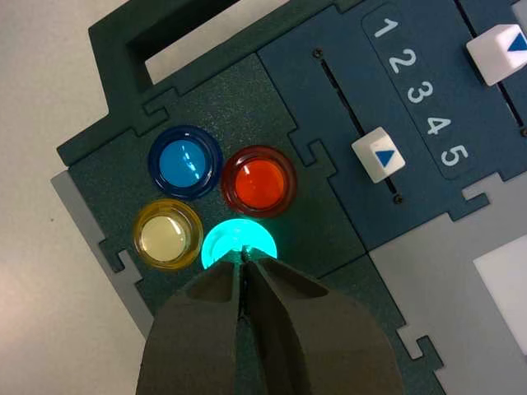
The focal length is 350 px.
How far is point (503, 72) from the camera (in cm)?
12.9
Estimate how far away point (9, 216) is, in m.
0.260
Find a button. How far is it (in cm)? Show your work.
Position in the image: (501, 53)
Edge pixels: (489, 30), (513, 72)
Apparent size = sqrt((513 - 489)**2 + (72 - 30)**2) = 48 px
Actual size ~ 1.8 cm
Distance from the camera = focal length * actual size / apparent size = 350 * 1.8 / 48 = 13.1 cm
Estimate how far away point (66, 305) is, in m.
0.263
